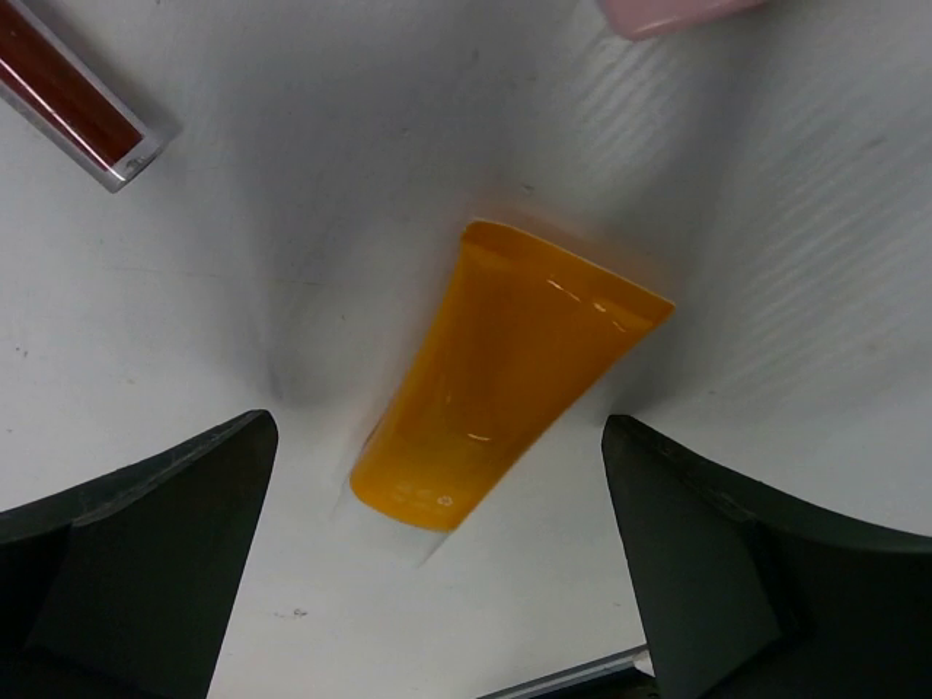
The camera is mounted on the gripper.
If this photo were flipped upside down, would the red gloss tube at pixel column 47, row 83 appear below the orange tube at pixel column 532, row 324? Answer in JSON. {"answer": "yes"}
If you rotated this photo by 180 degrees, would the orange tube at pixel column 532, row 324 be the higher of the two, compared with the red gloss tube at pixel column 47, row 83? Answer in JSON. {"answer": "yes"}
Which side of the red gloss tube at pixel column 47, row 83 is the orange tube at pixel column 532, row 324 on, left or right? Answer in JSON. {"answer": "right"}
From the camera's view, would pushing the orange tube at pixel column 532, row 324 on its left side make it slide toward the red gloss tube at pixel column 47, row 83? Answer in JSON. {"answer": "no"}
